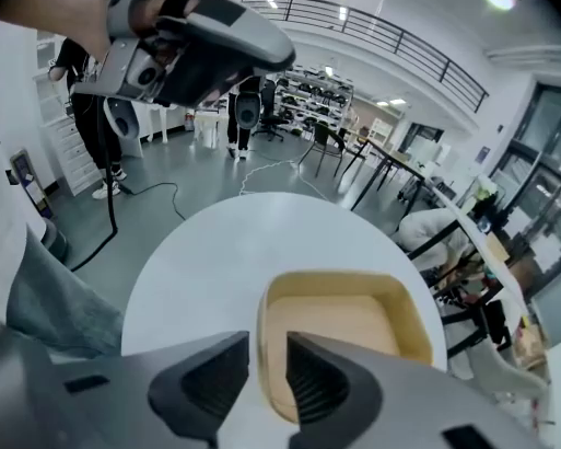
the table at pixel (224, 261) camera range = 0.22 metres.
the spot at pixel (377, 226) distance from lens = 1.82 metres.
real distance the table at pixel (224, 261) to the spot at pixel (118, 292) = 0.95 metres.
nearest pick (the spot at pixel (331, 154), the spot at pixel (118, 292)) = The spot at pixel (118, 292).
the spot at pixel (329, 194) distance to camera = 2.05 metres.
